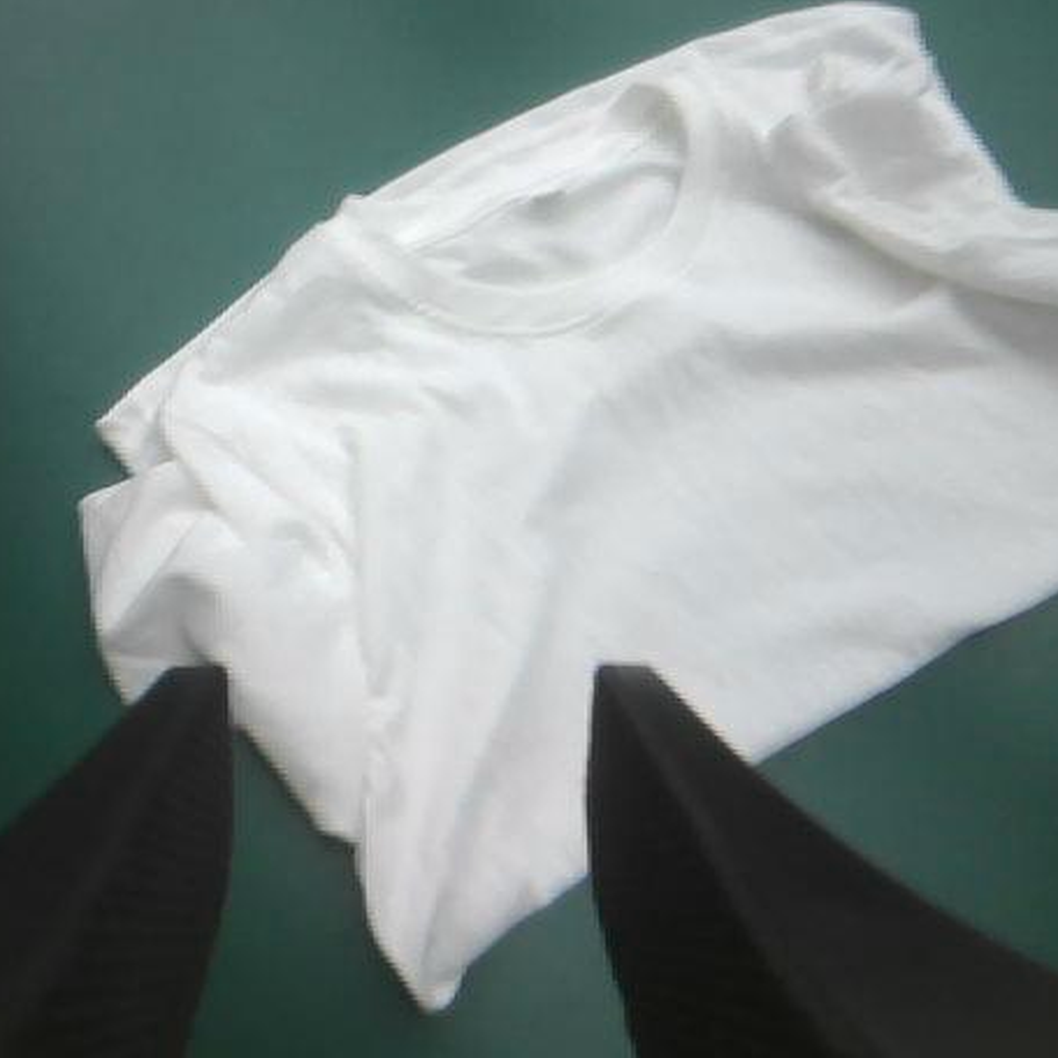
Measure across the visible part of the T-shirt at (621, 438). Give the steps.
Actual size ≈ 29.1 cm
Edges: (436, 159), (811, 726)
Apparent size = √((811 − 436)² + (726 − 159)²) = 680 px
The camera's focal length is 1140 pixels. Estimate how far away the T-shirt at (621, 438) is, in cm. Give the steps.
Depth = focal length × actual size / apparent size = 1140 × 29.1 / 680 = 48.8 cm
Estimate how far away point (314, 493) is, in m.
0.438
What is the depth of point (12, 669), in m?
0.434
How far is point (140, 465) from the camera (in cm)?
46.5
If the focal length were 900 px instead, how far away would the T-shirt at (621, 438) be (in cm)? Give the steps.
Depth = focal length × actual size / apparent size = 900 × 29.1 / 680 = 38.5 cm
